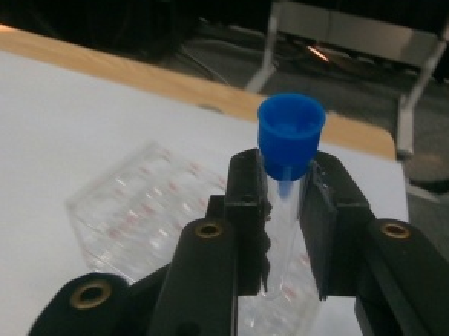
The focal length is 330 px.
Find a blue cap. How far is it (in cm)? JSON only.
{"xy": [293, 175], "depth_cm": 7.7}
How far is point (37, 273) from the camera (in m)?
0.237
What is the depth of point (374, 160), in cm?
37.9
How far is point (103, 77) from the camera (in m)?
0.479
